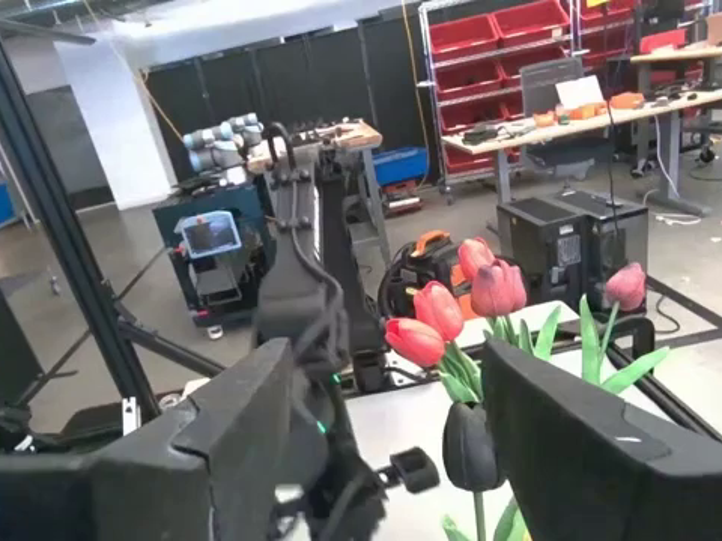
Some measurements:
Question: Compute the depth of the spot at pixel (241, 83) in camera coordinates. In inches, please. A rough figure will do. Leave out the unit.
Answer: 172

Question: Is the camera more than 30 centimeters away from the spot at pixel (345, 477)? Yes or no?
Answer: yes

